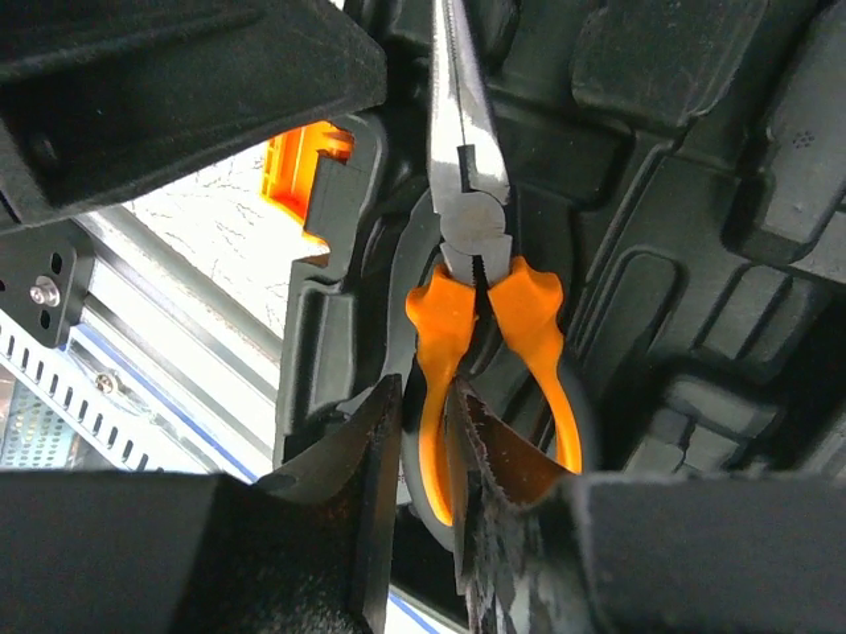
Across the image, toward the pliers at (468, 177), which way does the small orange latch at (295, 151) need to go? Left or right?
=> right
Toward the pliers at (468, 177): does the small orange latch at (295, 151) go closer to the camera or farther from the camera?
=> closer
